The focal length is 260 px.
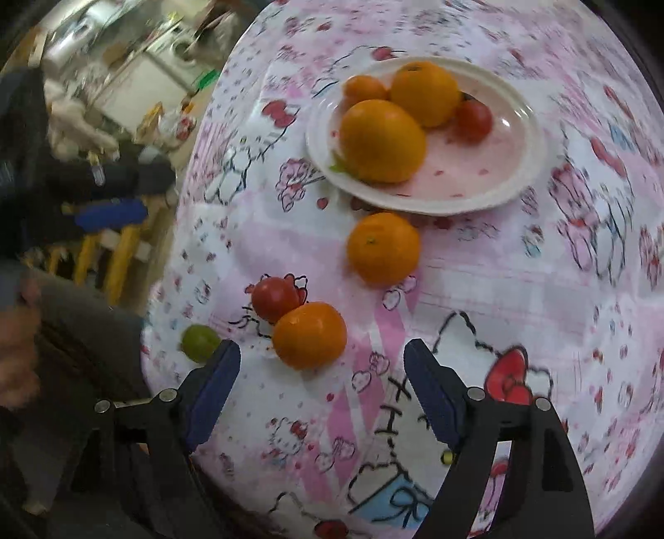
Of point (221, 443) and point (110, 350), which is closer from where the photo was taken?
point (221, 443)

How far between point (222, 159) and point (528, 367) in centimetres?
30.6

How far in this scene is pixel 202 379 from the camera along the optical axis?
7.7 centimetres

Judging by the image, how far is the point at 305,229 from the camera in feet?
0.62

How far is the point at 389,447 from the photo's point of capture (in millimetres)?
112

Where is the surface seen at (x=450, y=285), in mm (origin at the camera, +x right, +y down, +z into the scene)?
(77, 6, 139)

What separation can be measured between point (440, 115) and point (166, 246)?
1.34 meters

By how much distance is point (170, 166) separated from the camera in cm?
9.7

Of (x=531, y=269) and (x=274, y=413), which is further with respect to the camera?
(x=274, y=413)

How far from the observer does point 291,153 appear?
0.21 m

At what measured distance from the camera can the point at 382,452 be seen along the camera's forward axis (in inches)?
4.43

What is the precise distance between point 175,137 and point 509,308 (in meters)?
2.02

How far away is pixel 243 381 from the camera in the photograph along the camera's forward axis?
16.5 cm

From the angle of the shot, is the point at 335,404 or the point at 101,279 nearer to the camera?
the point at 335,404

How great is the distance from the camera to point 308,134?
0.19 m

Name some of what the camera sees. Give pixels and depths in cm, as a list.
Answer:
- red tomato (473, 120): 14.3 cm
- white plate (519, 166): 12.5 cm
- pink Hello Kitty cloth (498, 290): 12.2 cm
- green grape (200, 342): 16.6 cm

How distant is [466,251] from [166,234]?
1.41 meters

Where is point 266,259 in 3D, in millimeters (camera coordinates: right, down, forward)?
(-42, -13, 192)
